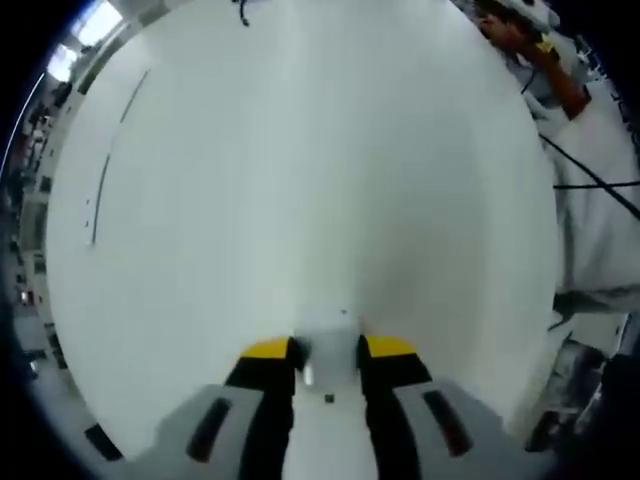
Q: Depth of the spot at pixel (389, 217) from the viewer? Say it as you would aloud.
A: Fourteen centimetres
Q: Compute the depth of the spot at pixel (376, 189) in camera coordinates. Say it as you would aloud.
A: Fourteen centimetres
Q: depth from camera for the spot at pixel (427, 202)
Say it as you would aloud.
A: Fourteen centimetres
Q: What depth would a depth sensor at the camera report for the spot at pixel (233, 314)? Say it as you would aloud.
A: Fourteen centimetres
Q: Check whether the distance from the camera to the spot at pixel (359, 271) exceeds 18 centimetres. True or false?
A: False
